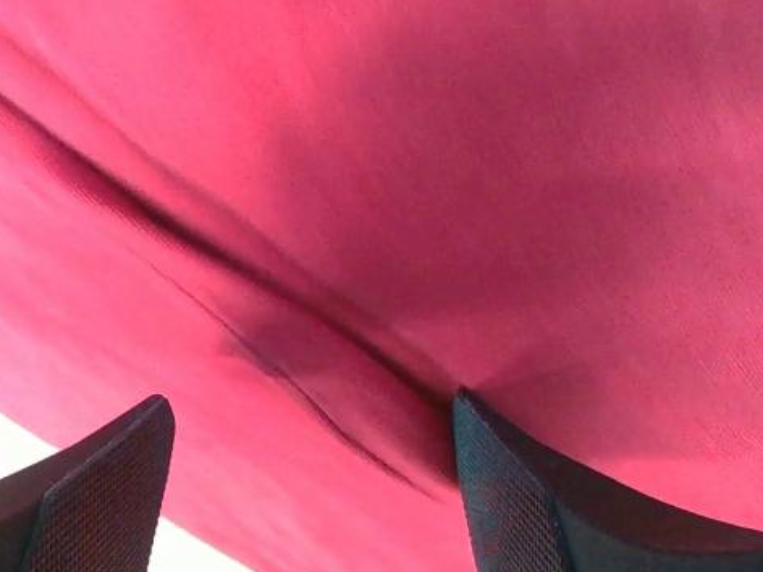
Question: tool tip to the cloth at (459, 96), distance please
Use inches. Answer in JSON.
Answer: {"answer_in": 3.0}

